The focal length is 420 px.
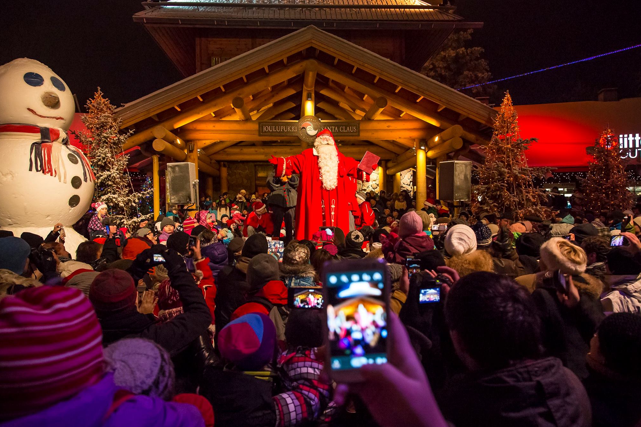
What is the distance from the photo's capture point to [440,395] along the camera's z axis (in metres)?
1.32

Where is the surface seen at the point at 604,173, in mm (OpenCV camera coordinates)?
(9425, -1341, 13857)

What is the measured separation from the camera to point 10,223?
24.2ft

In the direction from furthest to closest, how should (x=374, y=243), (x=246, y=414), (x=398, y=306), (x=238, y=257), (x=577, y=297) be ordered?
(x=374, y=243) > (x=238, y=257) > (x=398, y=306) > (x=577, y=297) > (x=246, y=414)

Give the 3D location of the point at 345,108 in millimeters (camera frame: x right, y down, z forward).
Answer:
(844, -3480, 13876)

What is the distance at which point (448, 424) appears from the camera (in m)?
0.92

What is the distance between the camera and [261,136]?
11434 millimetres

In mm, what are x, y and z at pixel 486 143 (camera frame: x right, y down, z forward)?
(4395, -1861, 11028)

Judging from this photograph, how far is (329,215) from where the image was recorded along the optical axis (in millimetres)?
8742

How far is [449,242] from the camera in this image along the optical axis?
286 cm

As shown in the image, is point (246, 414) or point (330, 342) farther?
point (246, 414)

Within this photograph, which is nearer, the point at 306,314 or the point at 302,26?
the point at 306,314

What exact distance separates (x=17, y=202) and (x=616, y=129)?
19988mm

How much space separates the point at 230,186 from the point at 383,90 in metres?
9.45

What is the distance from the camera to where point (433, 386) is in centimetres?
240

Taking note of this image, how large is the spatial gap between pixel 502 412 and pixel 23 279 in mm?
2661

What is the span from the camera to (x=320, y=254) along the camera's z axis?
3618 millimetres

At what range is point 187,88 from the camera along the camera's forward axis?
32.1 feet

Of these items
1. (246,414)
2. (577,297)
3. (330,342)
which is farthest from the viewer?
(577,297)

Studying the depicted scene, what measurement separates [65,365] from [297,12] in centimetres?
1538

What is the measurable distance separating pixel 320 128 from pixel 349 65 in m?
2.31

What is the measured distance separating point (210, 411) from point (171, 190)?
789 centimetres

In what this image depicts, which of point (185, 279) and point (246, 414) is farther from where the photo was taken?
point (185, 279)
